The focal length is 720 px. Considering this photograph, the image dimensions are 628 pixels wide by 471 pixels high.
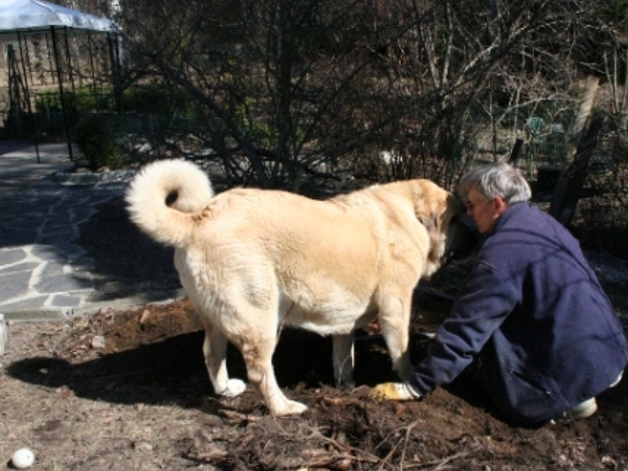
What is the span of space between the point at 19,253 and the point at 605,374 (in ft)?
20.1

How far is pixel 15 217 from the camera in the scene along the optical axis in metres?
9.41

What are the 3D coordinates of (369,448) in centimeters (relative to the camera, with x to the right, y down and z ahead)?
(26, 100, 337)

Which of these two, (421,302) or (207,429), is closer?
(207,429)

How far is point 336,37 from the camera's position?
6602mm

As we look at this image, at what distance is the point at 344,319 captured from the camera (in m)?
3.92

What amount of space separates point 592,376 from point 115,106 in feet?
26.2

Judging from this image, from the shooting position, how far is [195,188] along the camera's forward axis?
3744mm

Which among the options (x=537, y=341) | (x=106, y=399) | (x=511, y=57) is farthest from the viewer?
(x=511, y=57)

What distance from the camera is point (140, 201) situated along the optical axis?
11.7 feet

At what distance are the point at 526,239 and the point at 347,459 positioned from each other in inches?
53.0

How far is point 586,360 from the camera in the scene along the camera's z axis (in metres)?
3.40

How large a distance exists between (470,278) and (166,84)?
4.63 m

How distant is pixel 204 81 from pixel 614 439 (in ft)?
16.3

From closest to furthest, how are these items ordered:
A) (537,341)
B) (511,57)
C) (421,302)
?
1. (537,341)
2. (421,302)
3. (511,57)

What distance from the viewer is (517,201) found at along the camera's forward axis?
12.0 ft

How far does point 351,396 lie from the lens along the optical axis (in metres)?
3.79

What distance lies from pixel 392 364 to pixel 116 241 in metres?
4.64

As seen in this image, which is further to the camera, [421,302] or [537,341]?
[421,302]

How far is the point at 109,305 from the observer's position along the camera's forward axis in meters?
5.80

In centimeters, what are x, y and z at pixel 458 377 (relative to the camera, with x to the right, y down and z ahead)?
(85, 84, 417)

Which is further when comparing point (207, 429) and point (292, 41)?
point (292, 41)

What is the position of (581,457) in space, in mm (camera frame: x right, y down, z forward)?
(1273, 1054, 3336)
